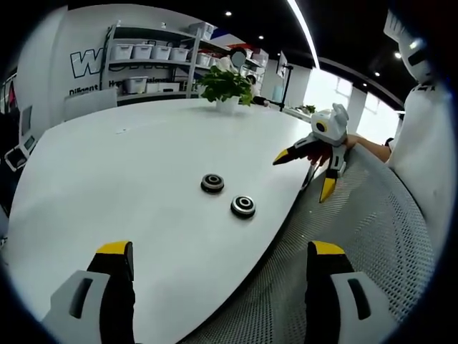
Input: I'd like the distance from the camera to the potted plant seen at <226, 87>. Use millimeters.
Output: 798 millimeters
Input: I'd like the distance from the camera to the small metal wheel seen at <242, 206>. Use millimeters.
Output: 249 millimeters
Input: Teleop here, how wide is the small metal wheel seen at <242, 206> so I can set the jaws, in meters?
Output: 0.042 meters
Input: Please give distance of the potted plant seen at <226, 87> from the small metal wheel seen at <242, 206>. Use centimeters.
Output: 79.1 centimeters
